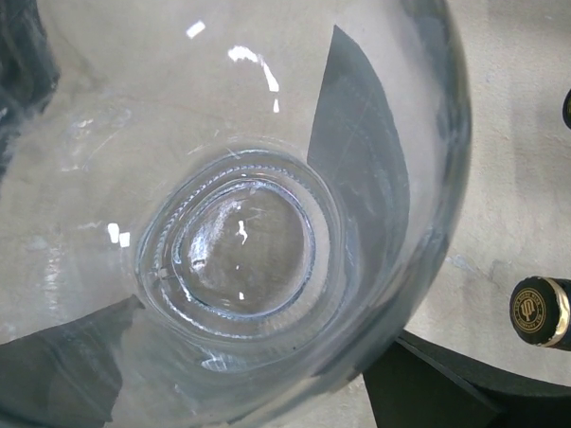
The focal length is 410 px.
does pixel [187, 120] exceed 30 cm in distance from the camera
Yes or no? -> No.
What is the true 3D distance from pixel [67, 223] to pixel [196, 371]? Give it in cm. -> Approx. 9.5 cm.
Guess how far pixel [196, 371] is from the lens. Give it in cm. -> Approx. 19.3 cm.
